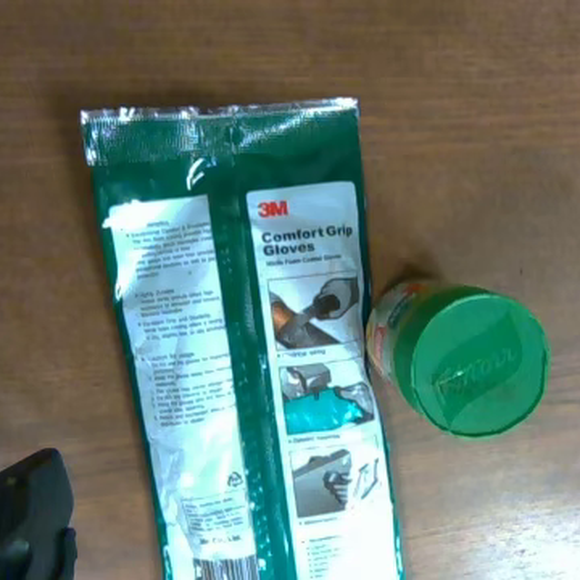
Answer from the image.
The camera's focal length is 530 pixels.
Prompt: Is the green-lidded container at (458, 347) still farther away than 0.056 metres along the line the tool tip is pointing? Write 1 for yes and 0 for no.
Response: 1

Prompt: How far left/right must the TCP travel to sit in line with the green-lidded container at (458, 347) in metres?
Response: 0.053 to the right

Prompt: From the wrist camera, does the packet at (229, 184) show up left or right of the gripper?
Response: left

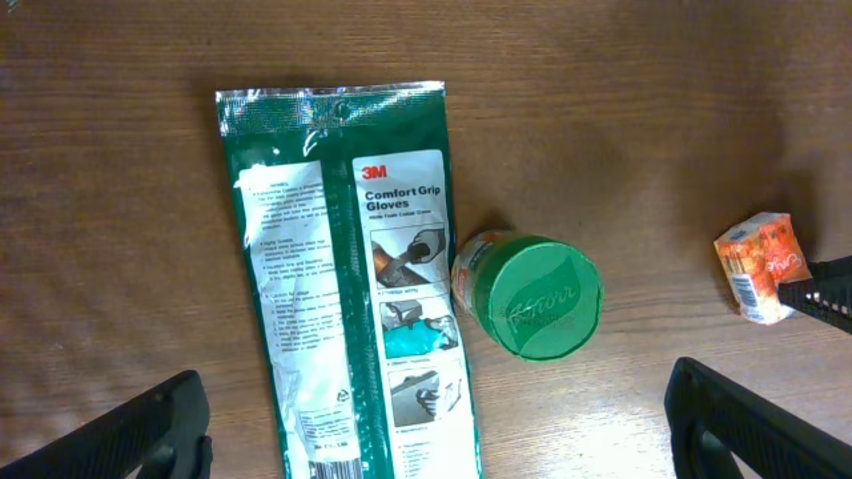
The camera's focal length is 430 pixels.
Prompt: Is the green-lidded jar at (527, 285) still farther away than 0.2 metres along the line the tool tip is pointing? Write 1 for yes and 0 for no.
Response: 0

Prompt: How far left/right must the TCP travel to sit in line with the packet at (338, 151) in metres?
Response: 0.055 to the left

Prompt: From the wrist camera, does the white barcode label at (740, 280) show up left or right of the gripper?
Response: right

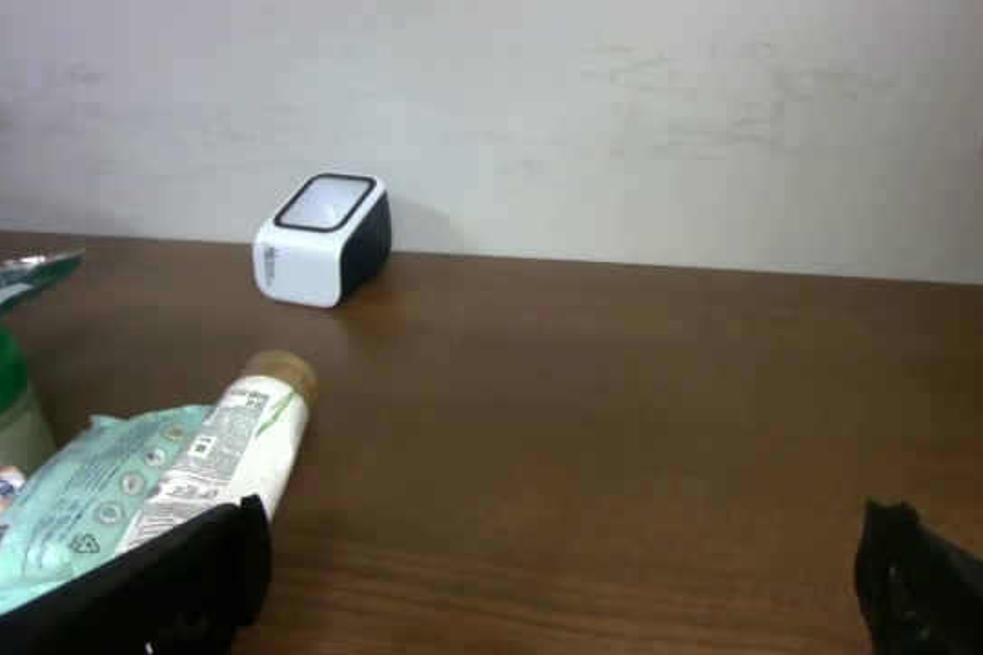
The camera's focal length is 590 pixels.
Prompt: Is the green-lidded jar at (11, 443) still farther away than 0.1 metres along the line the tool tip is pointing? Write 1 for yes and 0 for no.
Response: 1

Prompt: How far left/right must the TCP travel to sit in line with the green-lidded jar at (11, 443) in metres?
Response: 0.278 to the left

